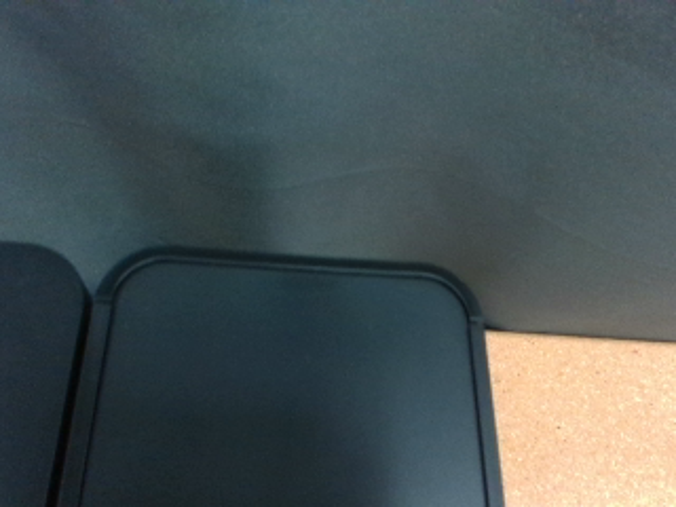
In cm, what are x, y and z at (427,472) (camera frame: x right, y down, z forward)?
(2.3, 6.3, 18.6)

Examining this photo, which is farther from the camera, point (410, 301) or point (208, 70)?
point (208, 70)

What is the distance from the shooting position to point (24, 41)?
28.8 centimetres

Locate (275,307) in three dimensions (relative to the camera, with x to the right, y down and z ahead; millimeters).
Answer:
(-23, 17, 201)

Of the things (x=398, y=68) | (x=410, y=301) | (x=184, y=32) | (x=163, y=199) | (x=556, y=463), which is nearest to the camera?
(x=410, y=301)

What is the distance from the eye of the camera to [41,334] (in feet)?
0.60

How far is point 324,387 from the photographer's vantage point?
0.19 metres

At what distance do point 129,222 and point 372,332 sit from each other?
270mm

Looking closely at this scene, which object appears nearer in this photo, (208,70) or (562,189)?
(208,70)

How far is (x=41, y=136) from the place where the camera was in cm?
35.7

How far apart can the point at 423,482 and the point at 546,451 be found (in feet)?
1.20

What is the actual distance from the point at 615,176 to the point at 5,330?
27.5 cm

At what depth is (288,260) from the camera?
20.8 centimetres

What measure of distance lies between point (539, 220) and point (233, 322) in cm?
23.9

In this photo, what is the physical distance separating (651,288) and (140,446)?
35.6 centimetres

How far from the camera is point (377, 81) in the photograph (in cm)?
28.7

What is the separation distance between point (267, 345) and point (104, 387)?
0.152 feet

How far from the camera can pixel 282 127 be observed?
1.009 ft

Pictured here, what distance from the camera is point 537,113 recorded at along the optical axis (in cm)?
30.0

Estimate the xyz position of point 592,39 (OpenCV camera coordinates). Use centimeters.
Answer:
(9.5, -8.4, 25.5)

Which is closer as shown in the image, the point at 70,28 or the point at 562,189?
the point at 70,28

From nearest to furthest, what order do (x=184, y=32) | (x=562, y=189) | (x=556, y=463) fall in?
1. (x=184, y=32)
2. (x=562, y=189)
3. (x=556, y=463)

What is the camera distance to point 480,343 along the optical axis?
0.21 m
